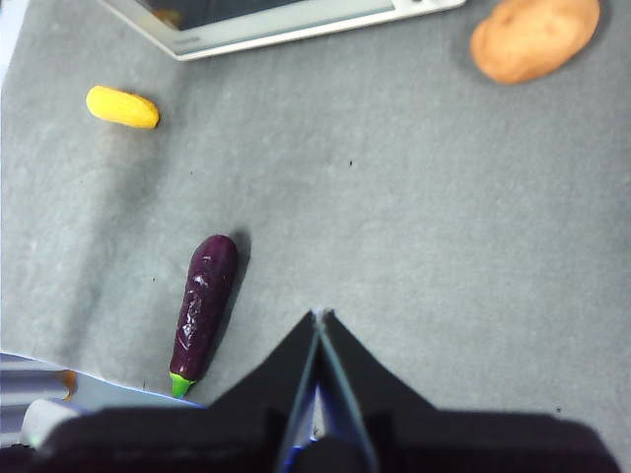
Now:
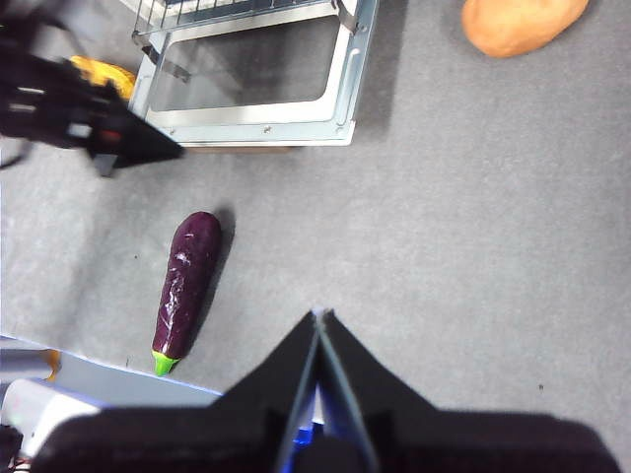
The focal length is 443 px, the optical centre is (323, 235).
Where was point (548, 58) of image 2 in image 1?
[557, 83]
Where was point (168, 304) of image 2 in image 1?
[185, 326]
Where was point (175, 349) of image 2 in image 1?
[192, 371]
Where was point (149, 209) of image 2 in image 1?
[167, 232]
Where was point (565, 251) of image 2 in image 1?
[579, 273]
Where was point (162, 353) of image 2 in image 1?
[179, 374]
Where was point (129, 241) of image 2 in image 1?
[147, 264]
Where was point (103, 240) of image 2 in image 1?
[122, 263]
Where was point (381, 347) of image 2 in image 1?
[396, 369]
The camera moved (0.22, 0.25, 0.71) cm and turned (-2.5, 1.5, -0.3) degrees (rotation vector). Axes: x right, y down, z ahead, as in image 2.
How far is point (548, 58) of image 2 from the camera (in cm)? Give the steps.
Same point in image 1: (557, 83)
Lens distortion: small
Corrected for the turn = (557, 83) rotated by (2.5, -1.5, 0.3) degrees = (547, 64)
Parallax in y = 64 - 58 = 6 px, too small to triangulate
Depth ≈ 35.8 cm
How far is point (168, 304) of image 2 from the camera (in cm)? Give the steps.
Same point in image 1: (185, 326)
Lens distortion: small
Corrected for the turn = (185, 326) rotated by (2.5, -1.5, 0.3) degrees = (173, 306)
Parallax in x = 173 - 168 = 5 px, too small to triangulate
Depth ≈ 43.3 cm
